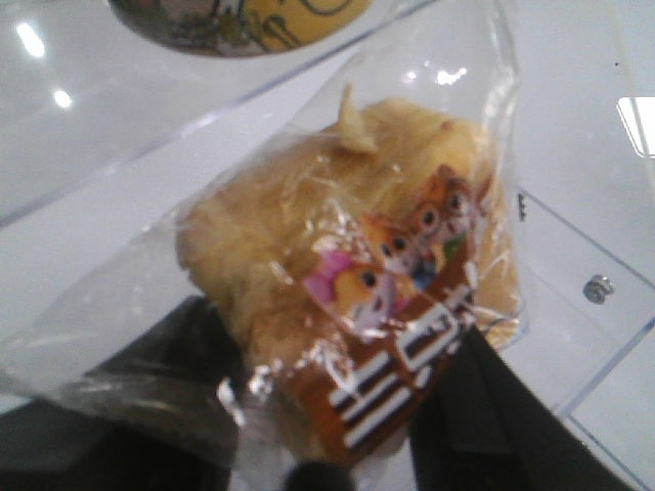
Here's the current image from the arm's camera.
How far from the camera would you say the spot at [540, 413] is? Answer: ~79 mm
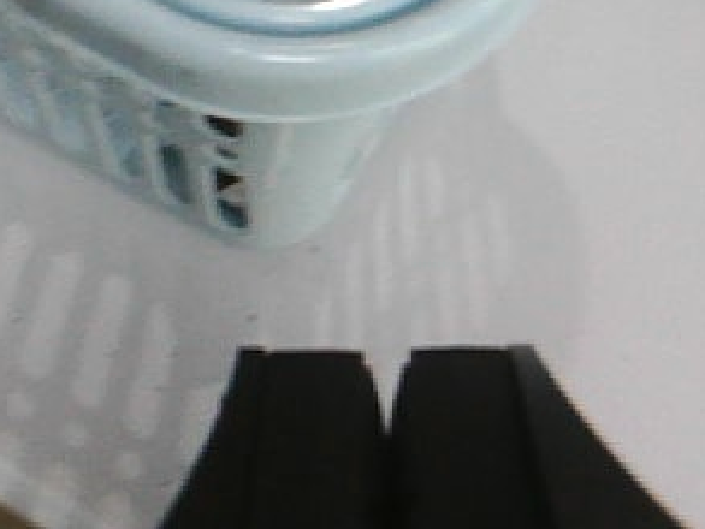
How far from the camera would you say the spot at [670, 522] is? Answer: ~86 mm
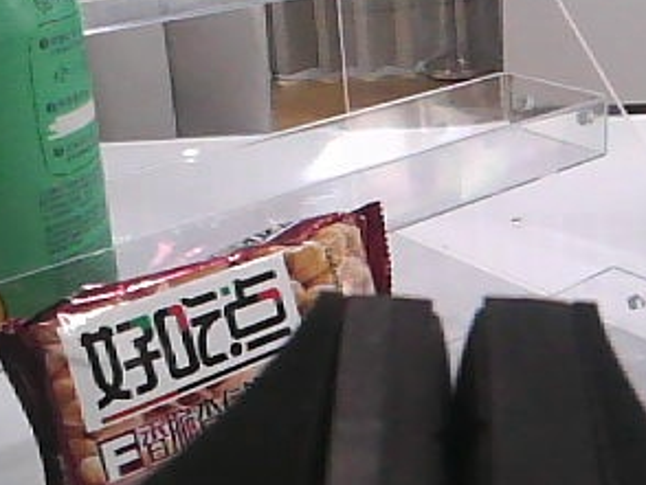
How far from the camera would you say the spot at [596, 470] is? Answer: ~83 mm
